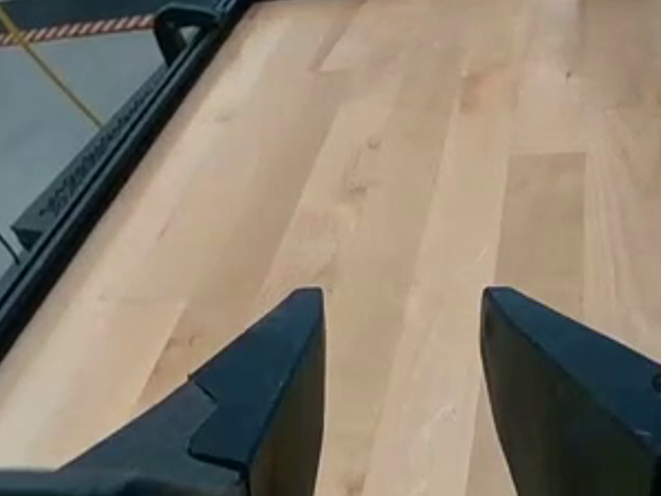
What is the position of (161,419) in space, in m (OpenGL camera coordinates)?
(-0.016, -0.016, -0.067)

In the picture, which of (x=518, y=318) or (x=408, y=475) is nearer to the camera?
(x=518, y=318)

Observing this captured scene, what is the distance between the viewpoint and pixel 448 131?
0.507 meters

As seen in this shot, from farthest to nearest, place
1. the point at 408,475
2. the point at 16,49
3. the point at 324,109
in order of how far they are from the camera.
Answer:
the point at 16,49 → the point at 324,109 → the point at 408,475

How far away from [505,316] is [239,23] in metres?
0.693

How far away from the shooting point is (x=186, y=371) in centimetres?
41.1

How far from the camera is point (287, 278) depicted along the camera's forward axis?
44.3 centimetres

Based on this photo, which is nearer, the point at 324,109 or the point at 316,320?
the point at 316,320

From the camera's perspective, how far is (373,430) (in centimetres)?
35.2

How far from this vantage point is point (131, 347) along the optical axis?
0.435 m

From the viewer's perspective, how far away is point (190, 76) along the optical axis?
0.660 metres

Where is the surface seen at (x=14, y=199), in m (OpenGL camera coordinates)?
(-0.975, 0.151, -2.203)

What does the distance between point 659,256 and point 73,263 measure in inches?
15.02

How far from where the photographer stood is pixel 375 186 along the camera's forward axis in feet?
1.590

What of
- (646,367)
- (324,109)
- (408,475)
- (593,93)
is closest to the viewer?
(646,367)

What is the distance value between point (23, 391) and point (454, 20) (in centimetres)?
44.9

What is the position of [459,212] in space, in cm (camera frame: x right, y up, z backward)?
(8.0, 2.2, -44.6)

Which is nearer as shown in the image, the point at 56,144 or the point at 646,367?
the point at 646,367

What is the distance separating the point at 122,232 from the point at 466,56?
0.997 feet

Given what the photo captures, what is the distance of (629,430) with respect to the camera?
0.211 feet

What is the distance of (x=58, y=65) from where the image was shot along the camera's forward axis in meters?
2.854

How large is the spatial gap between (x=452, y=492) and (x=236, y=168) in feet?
1.006

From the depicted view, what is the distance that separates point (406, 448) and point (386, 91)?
1.034ft
